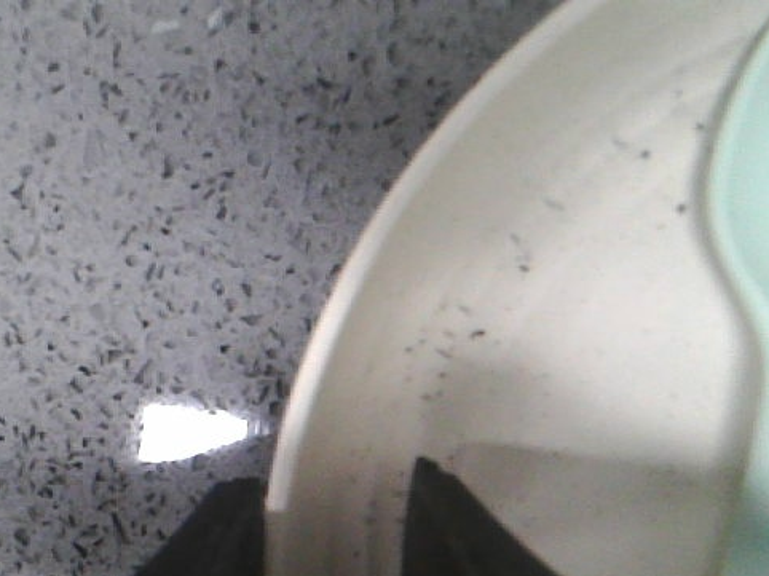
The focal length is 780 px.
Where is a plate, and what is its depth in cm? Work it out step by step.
Position in the image: (533, 327)
Endpoints: (302, 369), (755, 394)
Size in the image = sqrt((755 - 302)**2 + (394 - 369)**2) = 454 px
Physical size ~ 7.1 cm
Depth = focal length * physical size / size in the image = 780 * 7.1 / 454 = 12.2 cm
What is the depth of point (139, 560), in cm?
13.7
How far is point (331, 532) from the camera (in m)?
0.125
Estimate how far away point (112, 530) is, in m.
0.137
